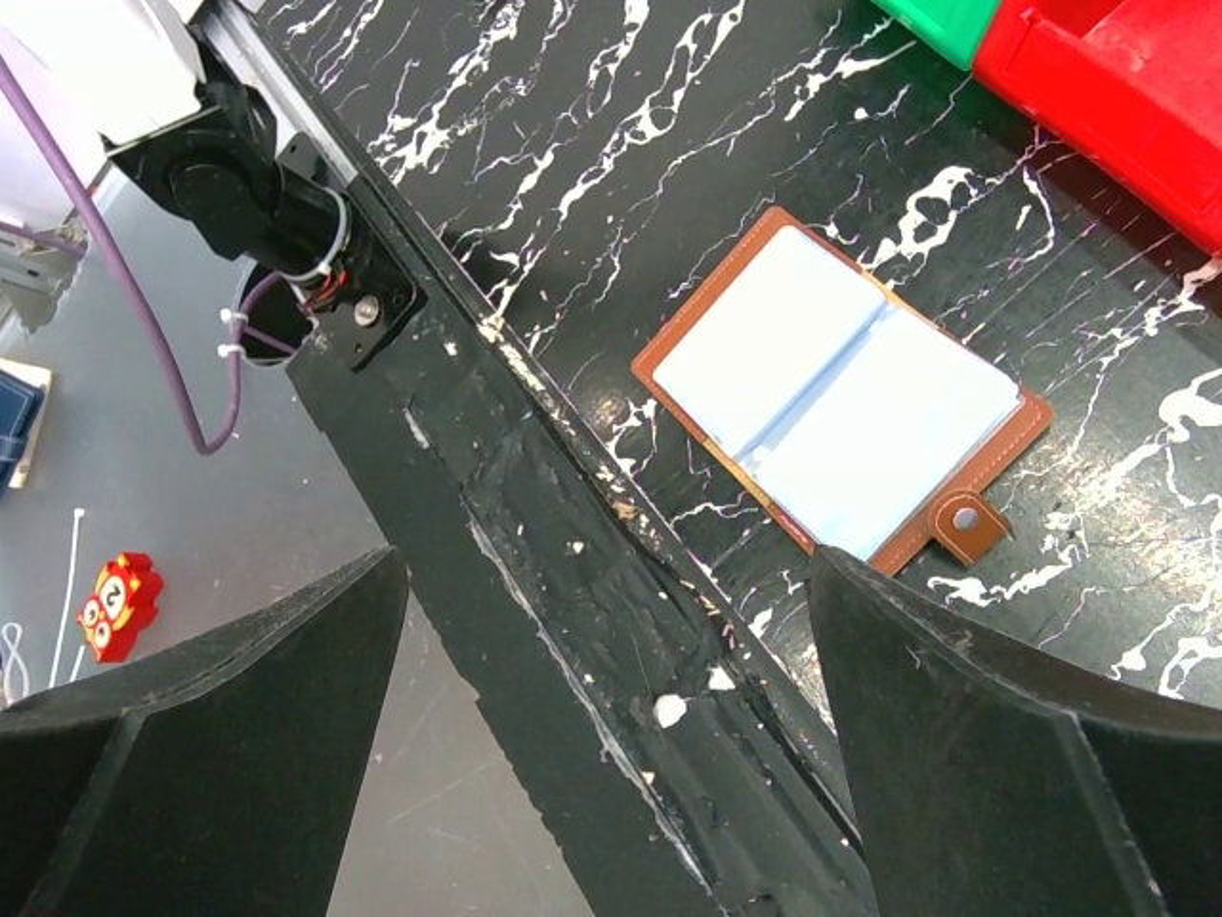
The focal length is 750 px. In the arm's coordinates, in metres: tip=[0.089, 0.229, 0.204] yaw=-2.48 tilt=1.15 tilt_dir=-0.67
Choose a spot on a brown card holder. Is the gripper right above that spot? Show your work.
Brown card holder: at (957, 516)
Going straight down, the gripper lands at: (825, 604)
Error right in the image ≈ 0.056 m
Error up in the image ≈ 0.030 m
Image right, in the arm's axes = (cos(yaw), sin(yaw)) = (cos(-2.48), sin(-2.48)) = (-0.789, -0.614)
Image up, in the arm's axes = (-sin(yaw), cos(yaw)) = (0.614, -0.789)
Move = error right · image right + error up · image up = 0.056 · (-0.789, -0.614) + 0.030 · (0.614, -0.789) = (-0.026, -0.058) m
Target = tip + move = (0.089, 0.229) + (-0.026, -0.058) = (0.063, 0.171) m
Distance to move = √((-0.026)² + (-0.058)²) = 0.064 m
Lined up (within 0.02 m)? 0.064 ≥ 0.02, so no
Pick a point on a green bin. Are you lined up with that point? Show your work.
Green bin: at (951, 27)
Going straight down, the gripper lands at: (825, 604)
Error right in the image ≈ 0.074 m
Error up in the image ≈ 0.224 m
Image right, in the arm's axes = (cos(yaw), sin(yaw)) = (cos(-2.48), sin(-2.48)) = (-0.789, -0.614)
Image up, in the arm's axes = (-sin(yaw), cos(yaw)) = (0.614, -0.789)
Move = error right · image right + error up · image up = 0.074 · (-0.789, -0.614) + 0.224 · (0.614, -0.789) = (0.079, -0.222) m
Target = tip + move = (0.089, 0.229) + (0.079, -0.222) = (0.168, 0.007) m
Distance to move = √(0.079² + (-0.222)²) = 0.236 m
Lined up (within 0.02 m)? 0.236 ≥ 0.02, so no
